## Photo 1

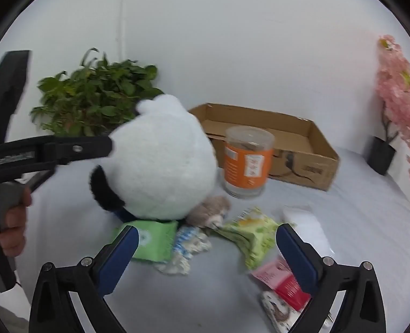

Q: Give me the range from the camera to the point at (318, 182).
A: 11.9 in
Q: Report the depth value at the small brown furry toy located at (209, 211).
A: 8.3 in
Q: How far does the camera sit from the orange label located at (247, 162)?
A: 10.0 in
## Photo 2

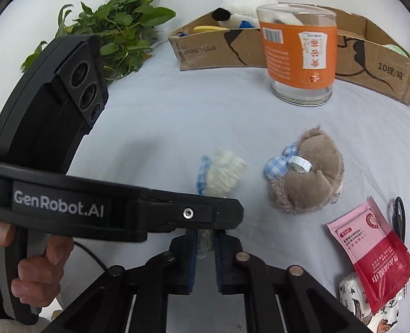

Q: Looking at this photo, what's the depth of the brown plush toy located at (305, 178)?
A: 4.0 in
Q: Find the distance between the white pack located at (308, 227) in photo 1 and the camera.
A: 8.2 in
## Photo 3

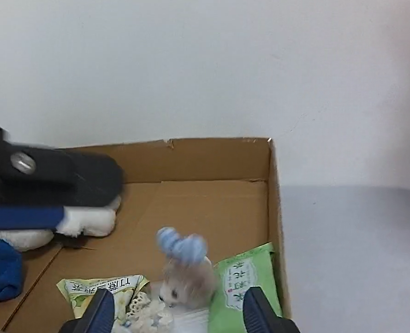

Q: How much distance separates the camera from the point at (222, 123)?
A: 15.7 in
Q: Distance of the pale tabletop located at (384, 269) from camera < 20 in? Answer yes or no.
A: yes
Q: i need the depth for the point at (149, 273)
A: 10.9 in
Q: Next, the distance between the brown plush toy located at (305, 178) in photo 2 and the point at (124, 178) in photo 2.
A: 7.6 in
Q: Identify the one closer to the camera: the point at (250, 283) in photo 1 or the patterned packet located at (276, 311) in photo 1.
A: the patterned packet located at (276, 311) in photo 1
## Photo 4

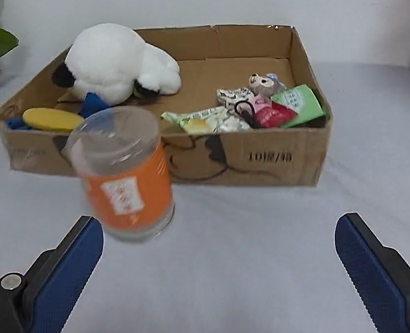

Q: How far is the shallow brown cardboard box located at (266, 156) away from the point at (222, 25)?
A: 13.6 in
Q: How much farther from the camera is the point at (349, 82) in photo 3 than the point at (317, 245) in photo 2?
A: 9.4 in
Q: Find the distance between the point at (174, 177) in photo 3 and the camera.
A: 17.2 in
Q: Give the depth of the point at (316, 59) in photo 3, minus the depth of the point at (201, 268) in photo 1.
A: 6.0 in
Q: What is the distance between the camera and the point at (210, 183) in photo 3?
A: 16.7 in
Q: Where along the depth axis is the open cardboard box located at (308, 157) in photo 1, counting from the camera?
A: 11.4 in
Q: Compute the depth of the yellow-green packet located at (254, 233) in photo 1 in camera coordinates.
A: 7.4 in
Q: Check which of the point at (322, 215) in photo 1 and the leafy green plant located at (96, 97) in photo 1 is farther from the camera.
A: the leafy green plant located at (96, 97) in photo 1
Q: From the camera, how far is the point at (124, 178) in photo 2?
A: 7.8 in
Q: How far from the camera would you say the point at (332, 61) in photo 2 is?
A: 4.6 in
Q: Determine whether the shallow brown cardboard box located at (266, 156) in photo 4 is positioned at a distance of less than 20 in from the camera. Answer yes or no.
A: yes
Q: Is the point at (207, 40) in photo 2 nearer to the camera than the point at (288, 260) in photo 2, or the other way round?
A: the point at (288, 260) in photo 2
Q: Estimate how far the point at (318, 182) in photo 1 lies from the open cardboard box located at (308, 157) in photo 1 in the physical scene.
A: 2.7 in
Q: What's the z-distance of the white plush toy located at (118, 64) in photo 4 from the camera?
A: 16.5 in
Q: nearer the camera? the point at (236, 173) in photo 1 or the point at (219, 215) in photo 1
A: the point at (219, 215) in photo 1
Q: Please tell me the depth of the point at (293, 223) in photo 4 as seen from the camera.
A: 11.7 in
